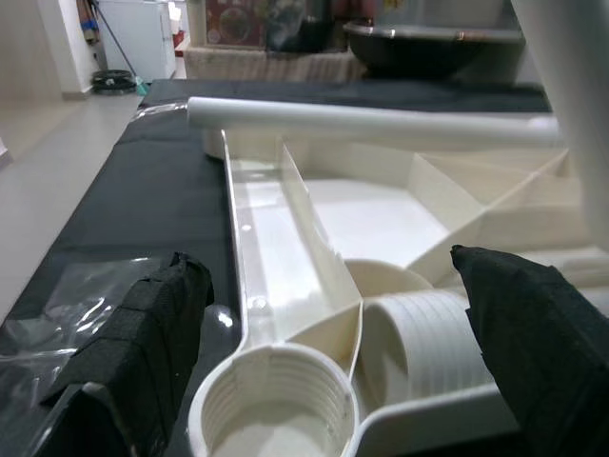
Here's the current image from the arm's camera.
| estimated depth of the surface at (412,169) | 34.6 centimeters. |
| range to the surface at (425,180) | 33.2 centimeters. |
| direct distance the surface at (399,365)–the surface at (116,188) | 30.9 centimeters. |
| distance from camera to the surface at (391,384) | 15.1 centimeters. |
